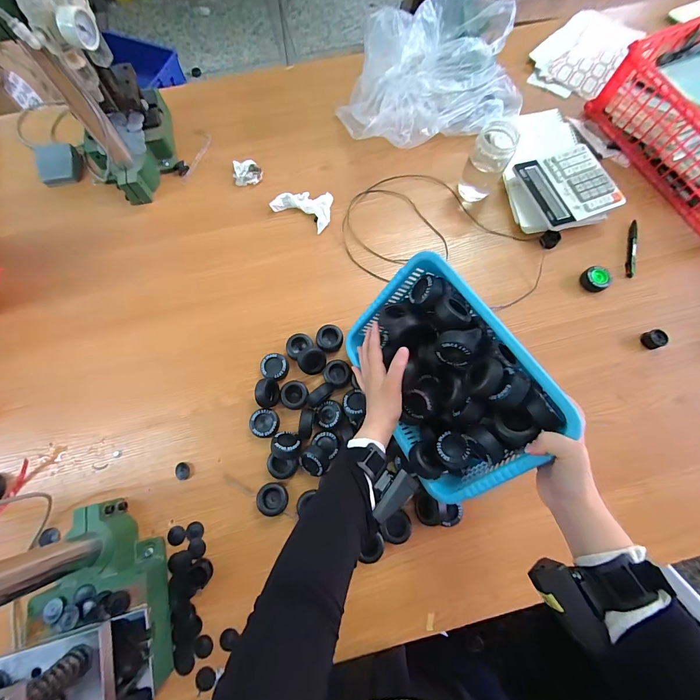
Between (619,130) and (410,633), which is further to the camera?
(619,130)

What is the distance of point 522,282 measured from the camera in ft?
2.33

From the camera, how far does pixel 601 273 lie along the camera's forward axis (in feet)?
2.27

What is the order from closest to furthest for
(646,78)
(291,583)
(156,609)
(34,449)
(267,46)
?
(291,583) → (156,609) → (34,449) → (646,78) → (267,46)

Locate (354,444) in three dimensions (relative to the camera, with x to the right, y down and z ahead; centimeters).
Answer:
(0.4, 12.0, 42.8)

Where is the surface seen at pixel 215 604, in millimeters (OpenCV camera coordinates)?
(-215, 403, 529)

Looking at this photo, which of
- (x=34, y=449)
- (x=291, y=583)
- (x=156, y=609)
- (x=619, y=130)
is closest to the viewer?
(x=291, y=583)

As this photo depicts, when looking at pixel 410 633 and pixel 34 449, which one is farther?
pixel 34 449

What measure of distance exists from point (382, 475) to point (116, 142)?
76.2 cm

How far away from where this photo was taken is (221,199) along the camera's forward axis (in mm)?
721

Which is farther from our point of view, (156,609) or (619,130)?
(619,130)

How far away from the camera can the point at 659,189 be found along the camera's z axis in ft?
2.48

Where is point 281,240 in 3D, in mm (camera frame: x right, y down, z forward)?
(-143, -229, 689)

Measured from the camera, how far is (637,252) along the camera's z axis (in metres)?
0.73

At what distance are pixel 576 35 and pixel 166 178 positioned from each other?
3.643ft

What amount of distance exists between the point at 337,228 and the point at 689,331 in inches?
28.81

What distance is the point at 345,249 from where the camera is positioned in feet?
2.31

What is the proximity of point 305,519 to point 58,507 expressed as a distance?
514 mm

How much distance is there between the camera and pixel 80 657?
1.226 feet

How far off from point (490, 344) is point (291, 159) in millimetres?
635

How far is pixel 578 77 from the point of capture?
84.7 centimetres

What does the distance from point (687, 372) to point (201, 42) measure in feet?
9.07

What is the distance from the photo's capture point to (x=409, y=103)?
27.34 inches
